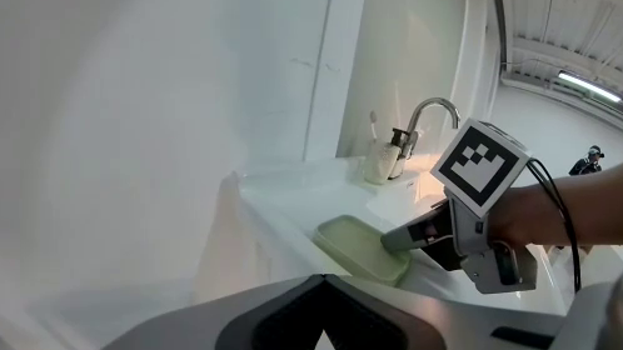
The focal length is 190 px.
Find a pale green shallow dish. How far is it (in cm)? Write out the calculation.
Location: (352, 241)
Edge pixels: (324, 224), (401, 278)
Span in pixels = sqrt((401 - 324)^2 + (278 - 224)^2) = 94 px
Actual span ≈ 12.2 cm
Distance from the camera = focal length * actual span / span in pixels = 190 * 12.2 / 94 = 24.7 cm
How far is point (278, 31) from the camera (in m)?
0.260
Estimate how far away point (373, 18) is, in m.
0.547
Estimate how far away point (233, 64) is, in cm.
24.1
